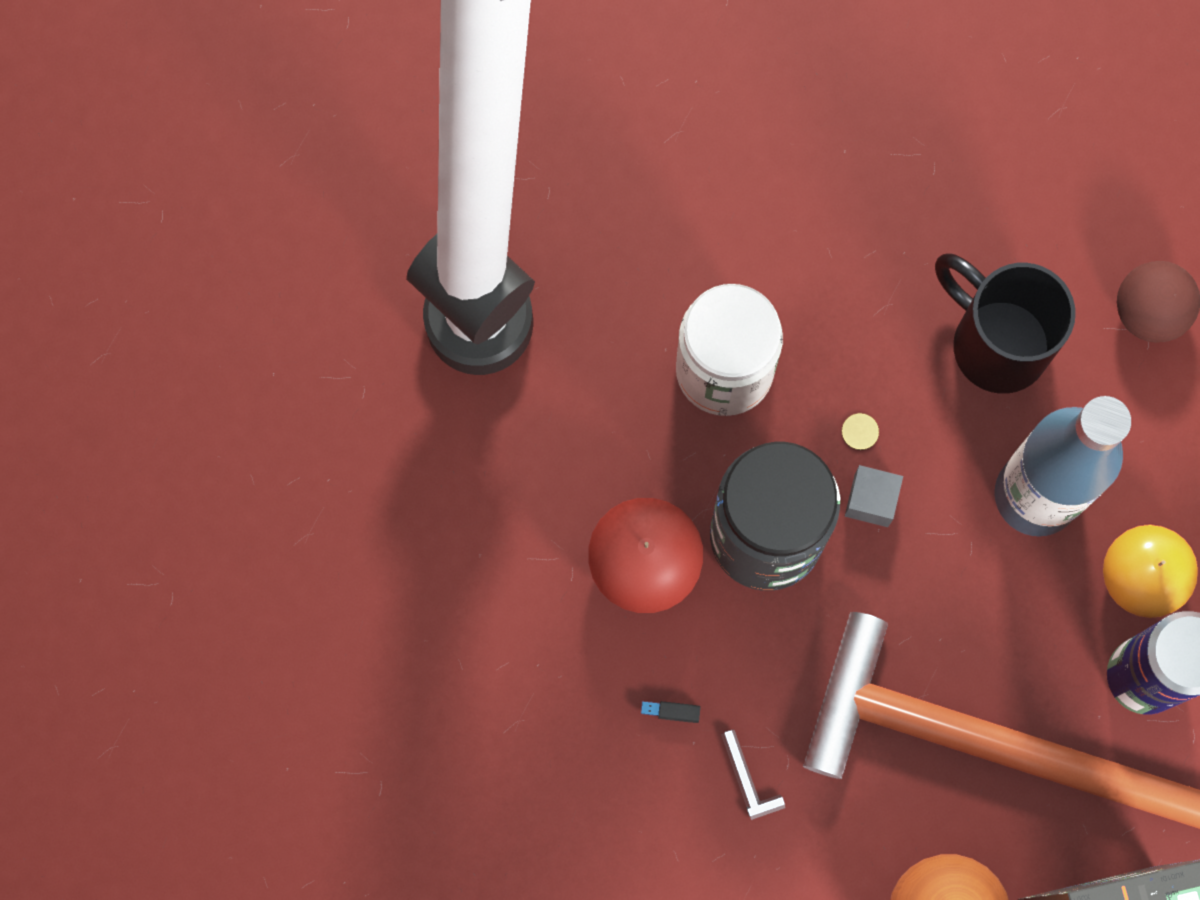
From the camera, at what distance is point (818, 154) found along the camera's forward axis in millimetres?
1677

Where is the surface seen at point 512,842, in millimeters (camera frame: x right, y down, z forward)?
(-59, 265, 1576)

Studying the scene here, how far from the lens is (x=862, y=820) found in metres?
1.578

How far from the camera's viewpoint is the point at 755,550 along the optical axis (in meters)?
1.483

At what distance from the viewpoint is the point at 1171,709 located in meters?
1.593

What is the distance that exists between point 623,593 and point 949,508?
24.4 centimetres

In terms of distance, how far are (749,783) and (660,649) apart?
0.110 meters

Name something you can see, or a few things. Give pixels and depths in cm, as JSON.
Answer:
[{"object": "hammer", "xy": [969, 735], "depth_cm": 156.4}, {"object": "jar", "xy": [773, 515], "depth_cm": 147.6}]

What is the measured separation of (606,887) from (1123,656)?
0.378 m

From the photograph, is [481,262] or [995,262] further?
[995,262]

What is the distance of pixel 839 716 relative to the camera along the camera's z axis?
5.139 feet

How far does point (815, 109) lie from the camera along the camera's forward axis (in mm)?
1684

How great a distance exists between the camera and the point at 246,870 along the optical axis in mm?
1573

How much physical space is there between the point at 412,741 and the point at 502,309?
30.4 cm

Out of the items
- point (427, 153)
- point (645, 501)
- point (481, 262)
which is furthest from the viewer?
point (427, 153)

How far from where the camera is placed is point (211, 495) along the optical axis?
1.627 meters

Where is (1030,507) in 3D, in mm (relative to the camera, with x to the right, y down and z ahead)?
(286, 38, 1547)

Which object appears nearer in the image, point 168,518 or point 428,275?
point 428,275
